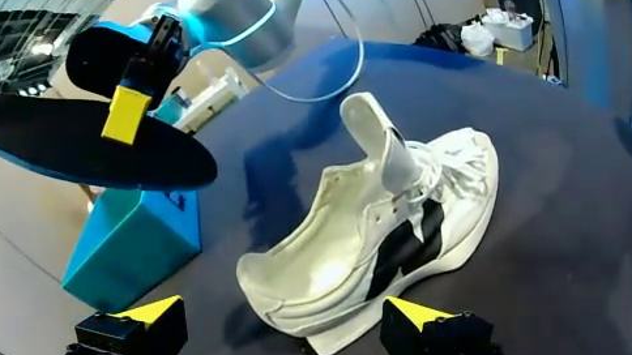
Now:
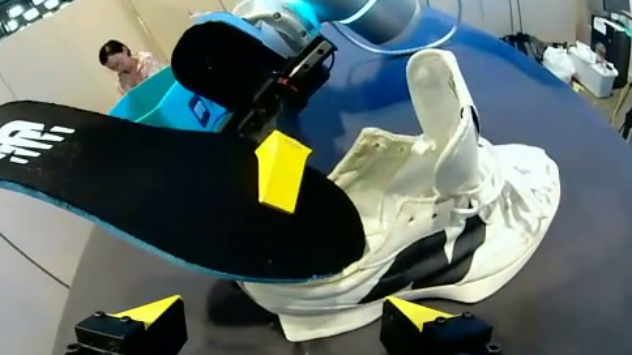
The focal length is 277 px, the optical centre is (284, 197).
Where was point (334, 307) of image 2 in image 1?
[347, 310]
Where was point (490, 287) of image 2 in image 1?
[467, 249]
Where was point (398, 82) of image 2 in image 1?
[337, 119]
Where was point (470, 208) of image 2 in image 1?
[421, 195]
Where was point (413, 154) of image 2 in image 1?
[366, 174]
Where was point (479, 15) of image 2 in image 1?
[391, 25]
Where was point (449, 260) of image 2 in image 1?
[422, 240]
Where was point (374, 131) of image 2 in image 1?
[331, 168]
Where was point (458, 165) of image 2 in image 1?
[397, 169]
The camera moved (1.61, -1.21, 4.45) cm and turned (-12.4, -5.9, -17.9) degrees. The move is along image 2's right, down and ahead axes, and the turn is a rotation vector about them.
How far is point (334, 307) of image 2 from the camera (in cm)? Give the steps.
Match in image 1: (347, 310)
Lens distortion: too large to triangulate
Estimated depth: about 16.9 cm
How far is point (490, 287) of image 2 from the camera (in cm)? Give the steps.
Match in image 1: (467, 249)
Lens distortion: too large to triangulate
Estimated depth: about 15.9 cm
